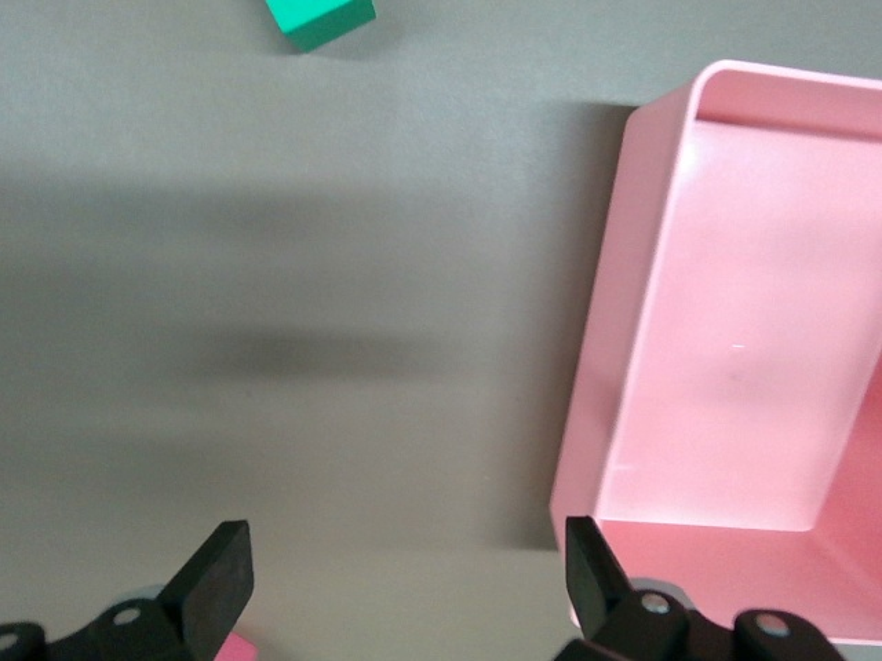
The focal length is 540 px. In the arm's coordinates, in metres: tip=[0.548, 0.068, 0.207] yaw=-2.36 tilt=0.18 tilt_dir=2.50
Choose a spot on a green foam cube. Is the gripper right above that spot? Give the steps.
Green foam cube: pixel (310, 24)
Where the gripper would land: (416, 330)
Offset right in the picture ≈ -0.050 m
Offset up in the picture ≈ 0.178 m
Picture right, in the arm's axes = (cos(yaw), sin(yaw)) = (cos(-2.36), sin(-2.36)) = (-0.710, -0.704)
Picture up, in the arm's axes = (-sin(yaw), cos(yaw)) = (0.704, -0.710)
Move = offset right · picture right + offset up · picture up = -0.050 · (-0.710, -0.704) + 0.178 · (0.704, -0.710) = (0.161, -0.091) m
Goal = tip + move = (0.548, 0.068) + (0.161, -0.091) = (0.709, -0.023) m
Length of the move = √(0.161² + (-0.091)²) = 0.185 m
Lined up (within 0.02 m)? 0.185 ≥ 0.02, so no
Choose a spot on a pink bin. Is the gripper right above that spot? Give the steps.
Pink bin: pixel (721, 453)
Where the gripper would land: (416, 330)
Offset right in the picture ≈ 0.232 m
Offset up in the picture ≈ -0.104 m
Picture right, in the arm's axes = (cos(yaw), sin(yaw)) = (cos(-2.36), sin(-2.36)) = (-0.710, -0.704)
Picture up, in the arm's axes = (-sin(yaw), cos(yaw)) = (0.704, -0.710)
Move = offset right · picture right + offset up · picture up = 0.232 · (-0.710, -0.704) + (-0.104) · (0.704, -0.710) = (-0.238, -0.089) m
Goal = tip + move = (0.548, 0.068) + (-0.238, -0.089) = (0.310, -0.021) m
Length of the move = √((-0.238)² + (-0.089)²) = 0.254 m
Lined up (within 0.02 m)? 0.254 ≥ 0.02, so no
